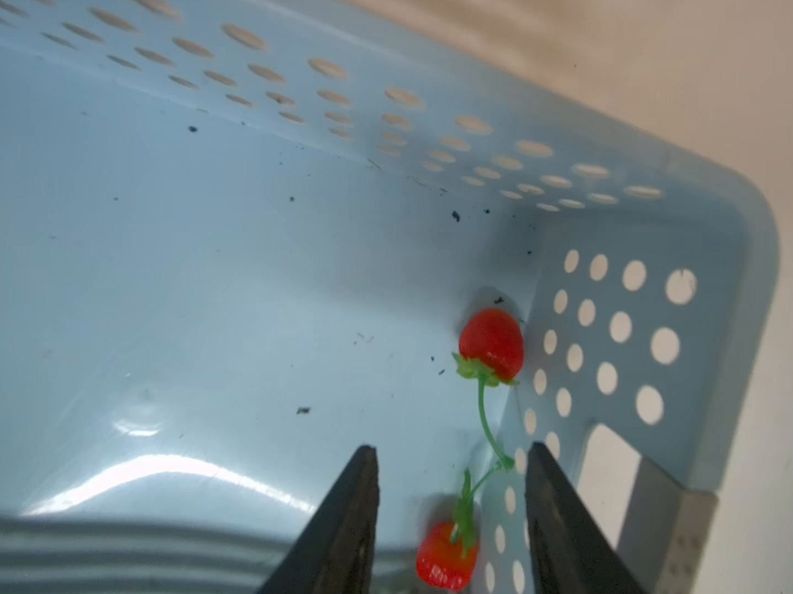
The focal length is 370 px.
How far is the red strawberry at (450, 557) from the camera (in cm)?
14.7
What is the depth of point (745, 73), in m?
0.19
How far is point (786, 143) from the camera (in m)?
0.20
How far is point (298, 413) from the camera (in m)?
0.14
